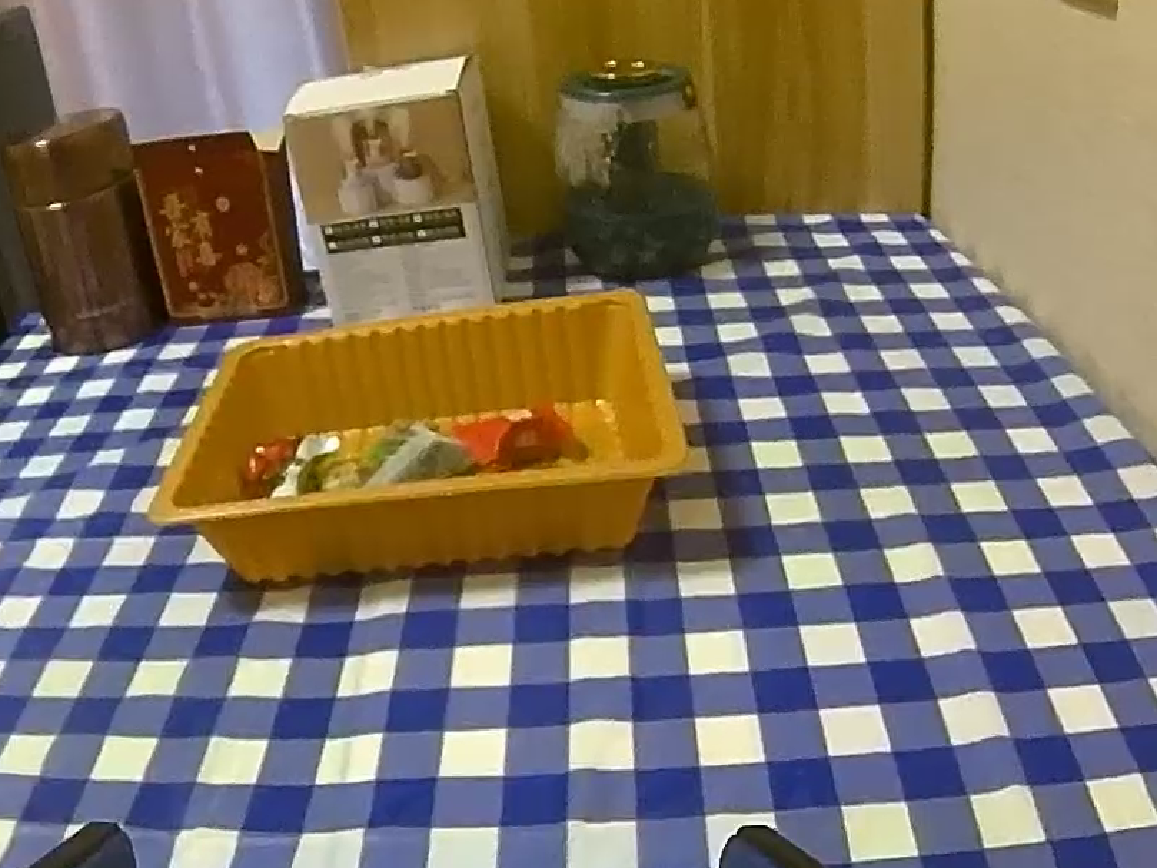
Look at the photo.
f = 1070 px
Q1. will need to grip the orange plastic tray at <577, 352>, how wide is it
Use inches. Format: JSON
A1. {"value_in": 11.0}

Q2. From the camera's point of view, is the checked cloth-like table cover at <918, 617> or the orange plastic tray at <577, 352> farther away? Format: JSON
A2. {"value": "orange plastic tray"}

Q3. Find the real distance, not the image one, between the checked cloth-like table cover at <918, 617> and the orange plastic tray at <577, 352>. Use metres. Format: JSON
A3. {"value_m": 0.291}

